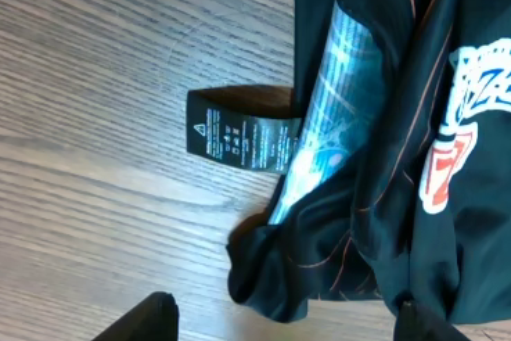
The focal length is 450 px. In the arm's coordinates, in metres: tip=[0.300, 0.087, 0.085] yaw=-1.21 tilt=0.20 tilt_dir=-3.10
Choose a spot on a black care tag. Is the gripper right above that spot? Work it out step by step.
Black care tag: at (240, 139)
Where the gripper would land: (303, 106)
Error right in the picture ≈ -0.024 m
Error up in the picture ≈ -0.016 m
Picture right, in the arm's axes = (cos(yaw), sin(yaw)) = (cos(-1.21), sin(-1.21)) = (0.353, -0.936)
Picture up, in the arm's axes = (-sin(yaw), cos(yaw)) = (0.936, 0.353)
Move = error right × picture right + error up × picture up = -0.024 × (0.353, -0.936) + (-0.016) × (0.936, 0.353) = (-0.023, 0.017) m
Goal = tip + move = (0.300, 0.087) + (-0.023, 0.017) = (0.277, 0.104) m
Distance to move = √((-0.023)² + 0.017²) = 0.029 m
Lined up (within 0.02 m)? 0.029 ≥ 0.02, so no
